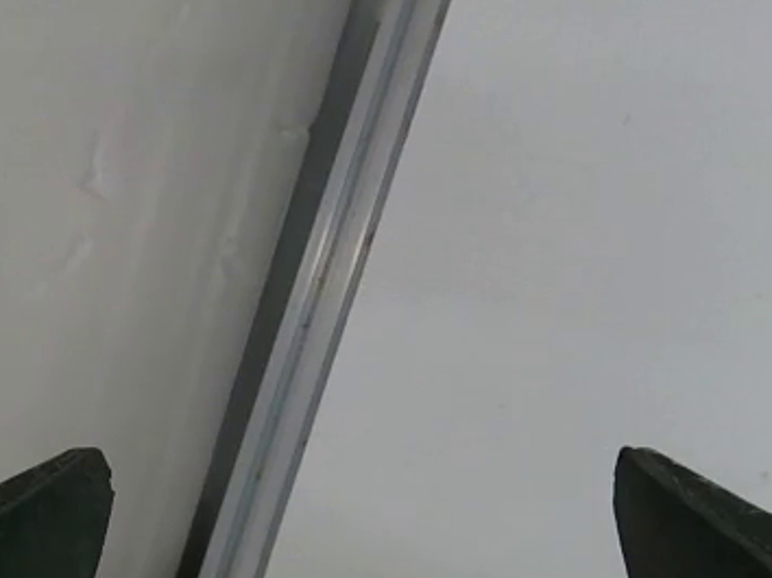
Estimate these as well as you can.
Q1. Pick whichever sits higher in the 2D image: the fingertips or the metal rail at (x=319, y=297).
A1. The metal rail at (x=319, y=297)

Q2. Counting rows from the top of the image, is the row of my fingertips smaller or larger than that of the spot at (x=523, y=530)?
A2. Smaller

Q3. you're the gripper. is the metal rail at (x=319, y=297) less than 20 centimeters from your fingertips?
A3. No

